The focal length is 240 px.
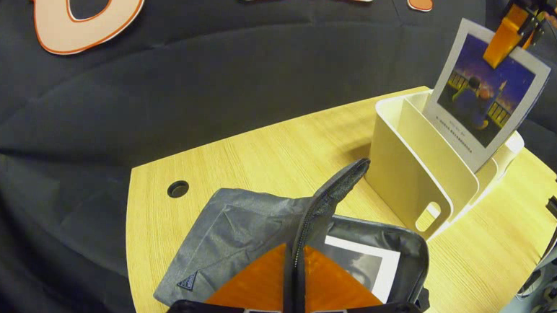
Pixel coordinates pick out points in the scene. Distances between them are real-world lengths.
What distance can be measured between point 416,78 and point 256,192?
85.9cm

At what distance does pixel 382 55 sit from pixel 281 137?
0.460 meters

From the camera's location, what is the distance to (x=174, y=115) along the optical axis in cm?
51.5

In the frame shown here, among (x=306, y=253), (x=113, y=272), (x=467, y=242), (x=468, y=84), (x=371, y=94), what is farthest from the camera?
(x=371, y=94)

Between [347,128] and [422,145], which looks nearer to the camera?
[422,145]

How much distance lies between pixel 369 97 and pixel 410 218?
554 mm

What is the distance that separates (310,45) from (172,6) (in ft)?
1.139

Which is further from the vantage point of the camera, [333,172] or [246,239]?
[333,172]

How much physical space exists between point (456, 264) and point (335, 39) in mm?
651

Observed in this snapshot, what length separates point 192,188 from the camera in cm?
51.6

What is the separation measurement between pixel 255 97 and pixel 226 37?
0.198 m

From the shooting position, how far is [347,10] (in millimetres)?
463

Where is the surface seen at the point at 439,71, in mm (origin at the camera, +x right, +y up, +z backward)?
(760, 462, -827)

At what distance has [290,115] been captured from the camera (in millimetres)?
678

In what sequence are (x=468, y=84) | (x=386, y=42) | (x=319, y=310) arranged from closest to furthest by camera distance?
(x=319, y=310), (x=468, y=84), (x=386, y=42)

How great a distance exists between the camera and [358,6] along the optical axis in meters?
0.464

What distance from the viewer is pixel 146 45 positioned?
13.97 inches

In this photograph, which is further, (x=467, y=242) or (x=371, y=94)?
(x=371, y=94)

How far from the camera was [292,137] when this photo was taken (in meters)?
0.636

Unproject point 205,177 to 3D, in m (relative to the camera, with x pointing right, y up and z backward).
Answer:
(-0.178, -0.057, -0.543)

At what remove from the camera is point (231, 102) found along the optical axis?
1.833ft

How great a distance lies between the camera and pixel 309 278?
0.100 metres

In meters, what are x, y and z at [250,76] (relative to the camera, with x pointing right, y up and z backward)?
(-0.070, 0.219, -0.520)
